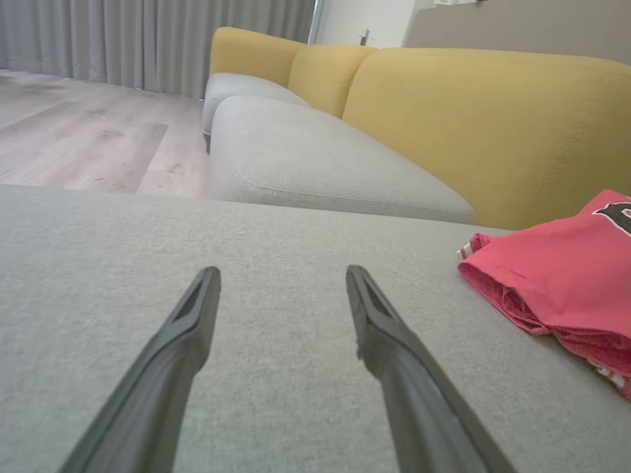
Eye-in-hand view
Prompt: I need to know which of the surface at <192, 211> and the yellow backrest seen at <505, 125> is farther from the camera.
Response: yellow backrest seen at <505, 125>

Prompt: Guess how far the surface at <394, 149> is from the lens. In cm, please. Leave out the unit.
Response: 113.7

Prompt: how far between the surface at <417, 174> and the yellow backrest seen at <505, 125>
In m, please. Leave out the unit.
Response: 0.208

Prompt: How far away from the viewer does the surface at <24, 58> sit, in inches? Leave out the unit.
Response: 102.3

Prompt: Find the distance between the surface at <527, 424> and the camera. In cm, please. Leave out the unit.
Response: 18.5

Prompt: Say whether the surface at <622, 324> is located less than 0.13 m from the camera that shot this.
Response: no

